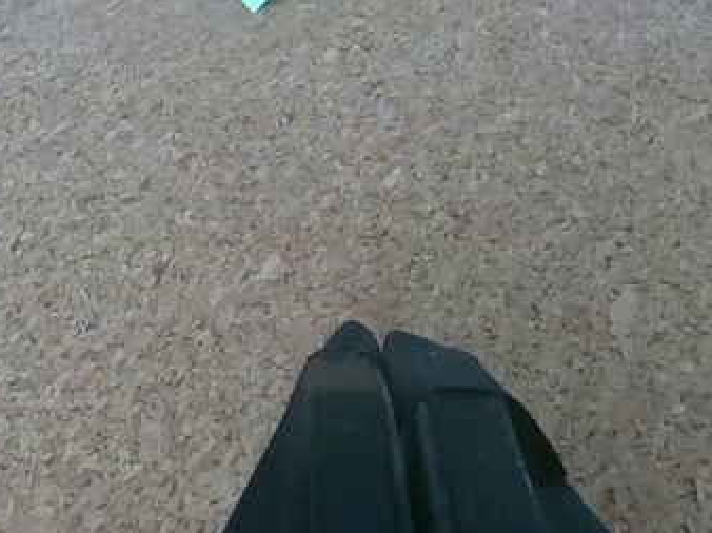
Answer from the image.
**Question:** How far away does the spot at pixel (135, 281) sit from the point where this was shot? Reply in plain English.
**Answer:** Relative to the camera, the spot at pixel (135, 281) sits at a depth of 12.4 cm.

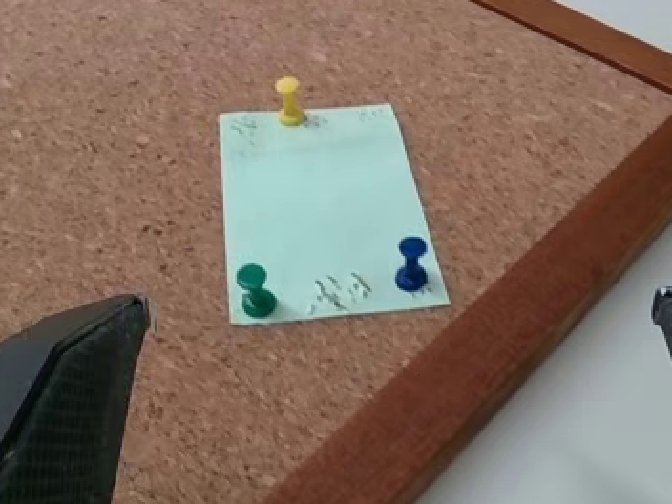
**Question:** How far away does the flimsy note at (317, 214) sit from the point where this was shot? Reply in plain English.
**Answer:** Relative to the camera, the flimsy note at (317, 214) sits at a depth of 19.2 cm.

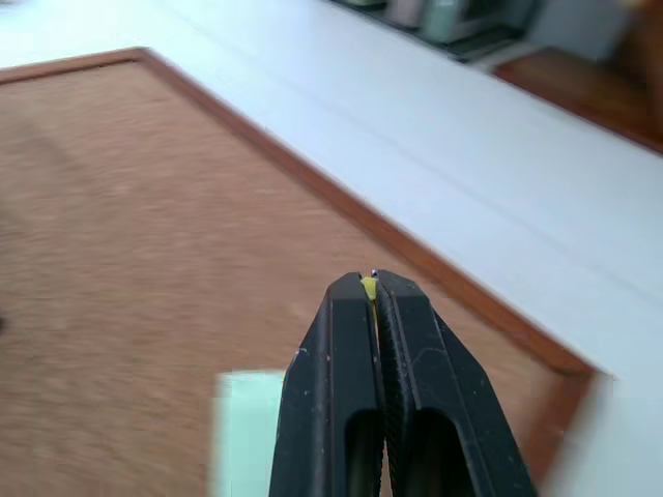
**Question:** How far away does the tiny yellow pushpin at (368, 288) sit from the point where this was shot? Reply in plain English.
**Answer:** Relative to the camera, the tiny yellow pushpin at (368, 288) sits at a depth of 9.0 cm.

